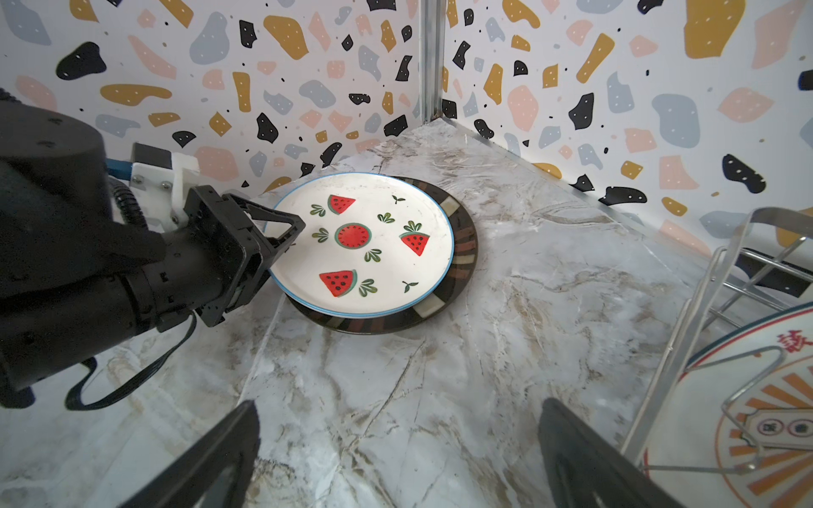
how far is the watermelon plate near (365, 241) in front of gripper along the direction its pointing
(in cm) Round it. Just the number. 24
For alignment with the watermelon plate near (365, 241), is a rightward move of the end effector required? No.
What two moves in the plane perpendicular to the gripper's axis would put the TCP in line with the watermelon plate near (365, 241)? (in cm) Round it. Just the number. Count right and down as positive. (-4, 5)
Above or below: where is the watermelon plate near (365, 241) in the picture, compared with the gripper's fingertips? Above.
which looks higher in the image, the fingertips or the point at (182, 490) The fingertips.
